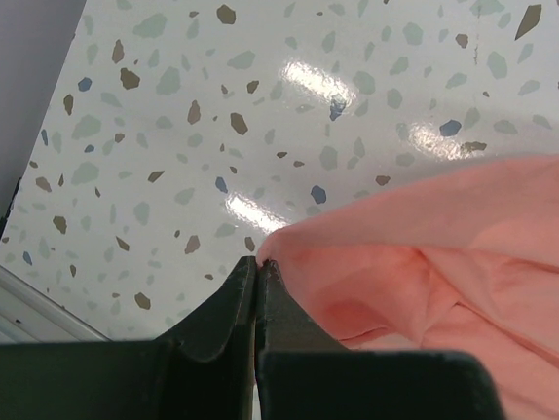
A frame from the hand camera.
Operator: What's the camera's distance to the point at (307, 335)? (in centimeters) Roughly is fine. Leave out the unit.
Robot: 8
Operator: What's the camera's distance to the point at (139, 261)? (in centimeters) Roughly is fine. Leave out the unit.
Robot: 37
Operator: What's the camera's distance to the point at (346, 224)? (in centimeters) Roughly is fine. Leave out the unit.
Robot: 26
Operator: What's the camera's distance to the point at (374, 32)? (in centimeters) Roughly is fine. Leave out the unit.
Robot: 29
